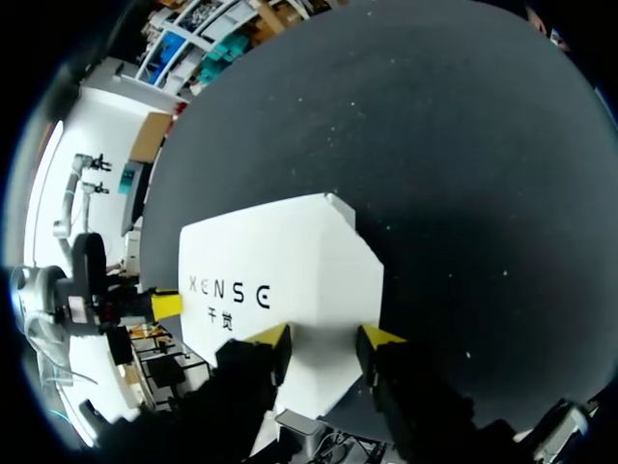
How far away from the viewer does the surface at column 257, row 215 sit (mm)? approximately 136 millimetres
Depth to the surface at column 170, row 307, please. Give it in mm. approximately 181 millimetres
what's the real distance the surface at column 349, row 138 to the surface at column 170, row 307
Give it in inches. approximately 10.3 inches
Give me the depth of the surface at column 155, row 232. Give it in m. approximately 0.394 metres
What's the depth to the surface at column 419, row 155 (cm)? approximately 12.4 centimetres
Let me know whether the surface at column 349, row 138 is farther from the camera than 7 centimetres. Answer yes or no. yes
